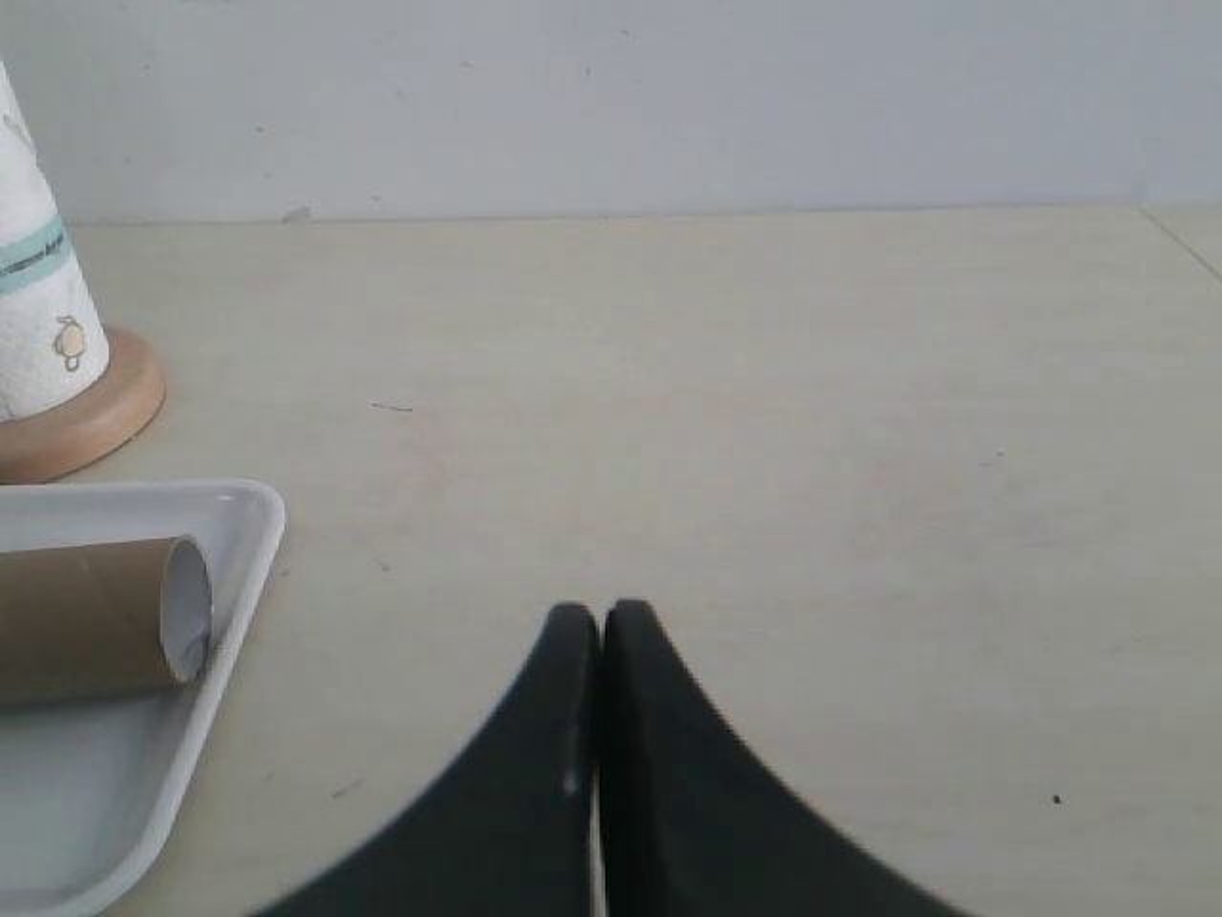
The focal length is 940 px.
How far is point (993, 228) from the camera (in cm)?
64.6
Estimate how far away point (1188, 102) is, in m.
0.631
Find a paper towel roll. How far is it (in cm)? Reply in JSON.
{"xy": [52, 339], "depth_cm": 43.5}
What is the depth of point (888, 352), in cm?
51.6
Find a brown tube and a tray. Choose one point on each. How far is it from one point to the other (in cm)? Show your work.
Brown tube: pixel (100, 619), depth ≈ 30.7 cm
Tray: pixel (96, 774), depth ≈ 31.0 cm
Gap across the image ≈ 5.1 cm
Depth gap = 31.0 - 30.7 = 0.3 cm
Total distance = √(gap across the image² + depth gap²) = √(5.1² + 0.3²) = 5.1 cm
